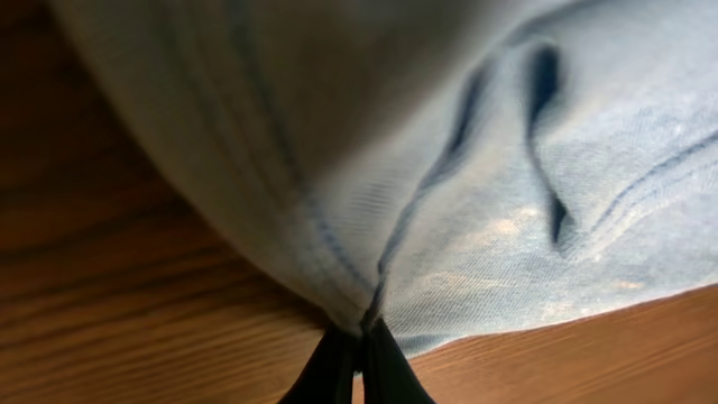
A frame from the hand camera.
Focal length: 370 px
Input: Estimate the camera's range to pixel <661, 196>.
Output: 8.3 centimeters.
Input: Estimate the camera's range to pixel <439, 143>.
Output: 6.3 centimeters.
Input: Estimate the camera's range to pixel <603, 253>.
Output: 9.2 centimeters.
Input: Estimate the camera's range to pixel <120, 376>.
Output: 8.7 centimeters.
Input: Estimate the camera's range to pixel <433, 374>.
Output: 12.3 centimeters.
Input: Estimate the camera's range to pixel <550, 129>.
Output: 6.6 centimeters.
